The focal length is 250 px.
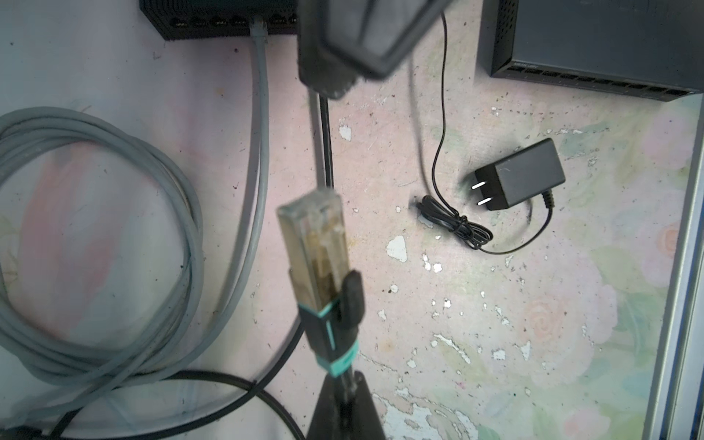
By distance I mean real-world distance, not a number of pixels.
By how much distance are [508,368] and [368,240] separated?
167 millimetres

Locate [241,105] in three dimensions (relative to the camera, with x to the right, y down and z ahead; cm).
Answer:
(-8.4, -10.3, 20.3)

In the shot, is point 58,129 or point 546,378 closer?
point 58,129

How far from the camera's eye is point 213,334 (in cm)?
19.5

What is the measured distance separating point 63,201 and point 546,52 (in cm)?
39.1

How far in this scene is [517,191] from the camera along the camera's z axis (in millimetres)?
189

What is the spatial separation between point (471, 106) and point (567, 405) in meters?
0.27

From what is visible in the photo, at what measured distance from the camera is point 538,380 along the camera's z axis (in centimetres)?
22.4

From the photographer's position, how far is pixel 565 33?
7.30 inches

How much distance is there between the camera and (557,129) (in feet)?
0.71

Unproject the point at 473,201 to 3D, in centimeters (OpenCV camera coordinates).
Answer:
(11.3, -3.0, 21.4)

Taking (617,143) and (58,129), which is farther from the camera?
(617,143)

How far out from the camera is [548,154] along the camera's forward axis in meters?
0.19

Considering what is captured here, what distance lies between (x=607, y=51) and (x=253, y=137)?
0.28 metres

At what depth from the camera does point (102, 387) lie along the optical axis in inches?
7.78

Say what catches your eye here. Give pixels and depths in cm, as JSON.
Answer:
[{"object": "small switch", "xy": [217, 15], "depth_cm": 17.7}]

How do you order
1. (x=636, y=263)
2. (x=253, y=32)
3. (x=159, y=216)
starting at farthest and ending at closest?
(x=636, y=263)
(x=159, y=216)
(x=253, y=32)

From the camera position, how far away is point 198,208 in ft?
0.67
